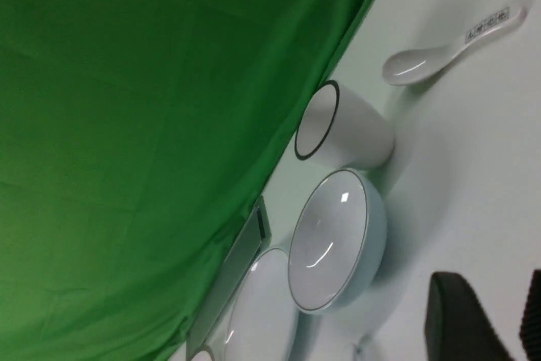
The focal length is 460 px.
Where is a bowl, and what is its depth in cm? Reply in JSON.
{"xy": [331, 238], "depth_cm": 45.5}
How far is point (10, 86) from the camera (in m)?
0.58
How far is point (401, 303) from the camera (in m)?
0.35
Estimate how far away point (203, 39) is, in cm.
59.3
